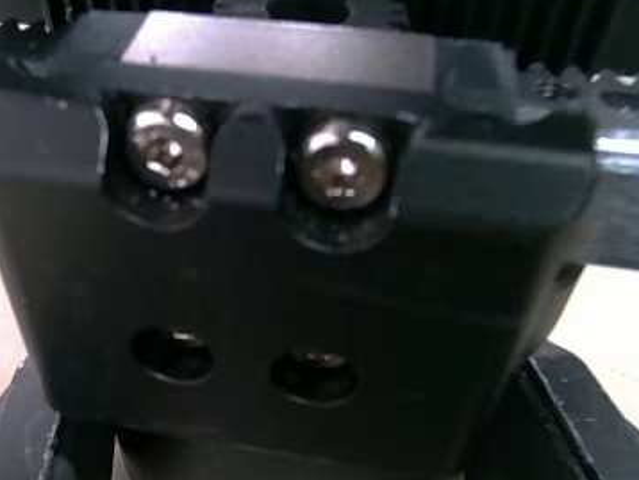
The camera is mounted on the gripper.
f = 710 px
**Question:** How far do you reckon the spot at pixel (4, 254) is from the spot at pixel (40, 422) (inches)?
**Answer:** 0.9 in

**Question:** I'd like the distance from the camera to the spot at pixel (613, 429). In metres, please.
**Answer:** 0.068 m

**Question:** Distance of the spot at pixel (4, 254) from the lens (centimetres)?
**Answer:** 5.1 cm

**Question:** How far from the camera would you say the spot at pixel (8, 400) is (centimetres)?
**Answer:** 6.8 cm

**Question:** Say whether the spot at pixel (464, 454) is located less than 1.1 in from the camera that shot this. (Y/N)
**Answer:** N

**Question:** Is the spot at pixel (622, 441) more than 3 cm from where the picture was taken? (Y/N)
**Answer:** Y

